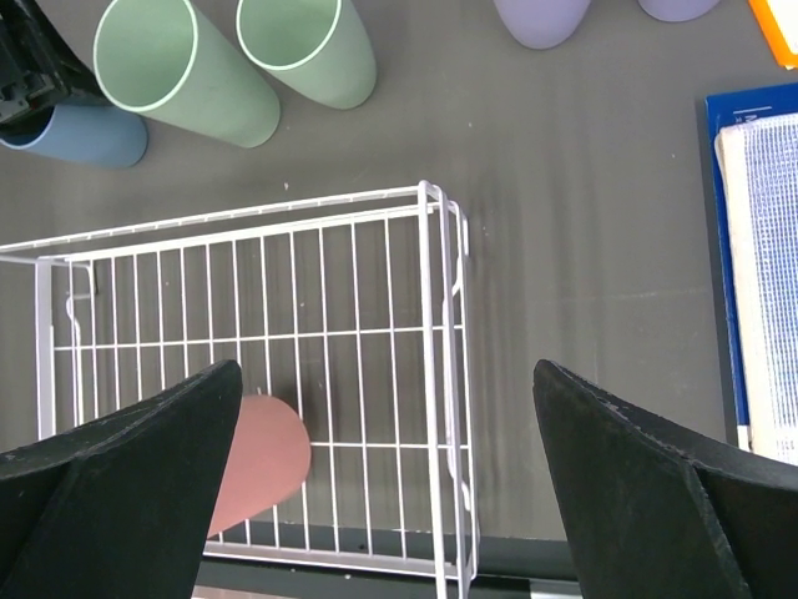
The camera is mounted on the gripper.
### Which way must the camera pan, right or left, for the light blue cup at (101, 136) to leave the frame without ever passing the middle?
right

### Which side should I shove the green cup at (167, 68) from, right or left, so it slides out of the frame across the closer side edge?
right

